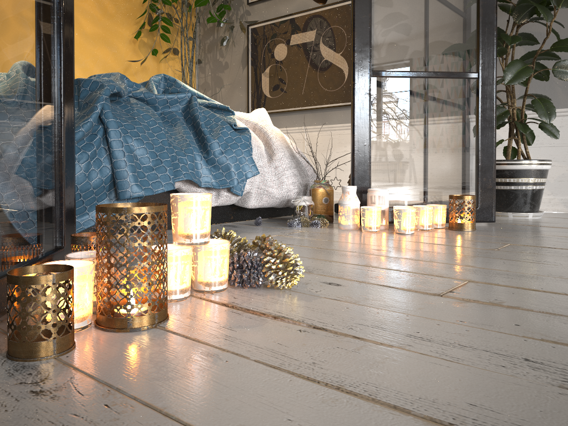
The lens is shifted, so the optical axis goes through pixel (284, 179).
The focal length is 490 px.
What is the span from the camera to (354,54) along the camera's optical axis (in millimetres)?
2101

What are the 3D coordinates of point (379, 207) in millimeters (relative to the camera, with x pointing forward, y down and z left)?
(1899, 109, -368)

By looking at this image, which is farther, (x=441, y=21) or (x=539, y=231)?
(x=441, y=21)

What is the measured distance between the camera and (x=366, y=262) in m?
1.29

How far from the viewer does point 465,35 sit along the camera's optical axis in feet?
7.07

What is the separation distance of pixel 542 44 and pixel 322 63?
1866 mm

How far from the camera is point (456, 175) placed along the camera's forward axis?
216cm

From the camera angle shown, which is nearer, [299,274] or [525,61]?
[299,274]

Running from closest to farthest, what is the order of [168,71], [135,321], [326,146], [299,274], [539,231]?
[135,321]
[299,274]
[539,231]
[326,146]
[168,71]

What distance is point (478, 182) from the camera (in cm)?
216

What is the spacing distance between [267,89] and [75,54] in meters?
1.57

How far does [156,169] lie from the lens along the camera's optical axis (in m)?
1.74

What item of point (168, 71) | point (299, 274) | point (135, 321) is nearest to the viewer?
point (135, 321)

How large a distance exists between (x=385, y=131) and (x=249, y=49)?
2548 millimetres

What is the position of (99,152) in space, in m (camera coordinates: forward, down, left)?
(1.62, -0.09, 0.61)

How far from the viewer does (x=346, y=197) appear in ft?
6.56

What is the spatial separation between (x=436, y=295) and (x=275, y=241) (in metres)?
0.34

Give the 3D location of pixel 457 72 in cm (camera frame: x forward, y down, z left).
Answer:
(215, -47, -76)

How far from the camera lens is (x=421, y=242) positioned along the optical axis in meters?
1.65

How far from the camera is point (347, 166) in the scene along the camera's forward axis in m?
3.77

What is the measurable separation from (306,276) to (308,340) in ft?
1.36

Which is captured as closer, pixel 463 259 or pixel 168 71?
pixel 463 259

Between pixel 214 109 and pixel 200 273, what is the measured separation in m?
1.52
